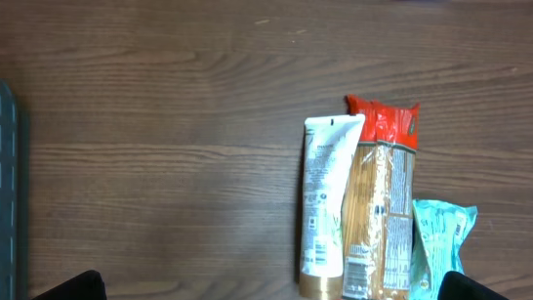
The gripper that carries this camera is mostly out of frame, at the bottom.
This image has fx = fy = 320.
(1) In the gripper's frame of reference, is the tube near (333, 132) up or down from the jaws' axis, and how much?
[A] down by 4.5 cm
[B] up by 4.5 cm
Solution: A
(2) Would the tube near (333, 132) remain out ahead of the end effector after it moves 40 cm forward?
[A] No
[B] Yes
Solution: A
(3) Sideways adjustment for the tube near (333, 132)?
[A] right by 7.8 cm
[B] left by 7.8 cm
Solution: A
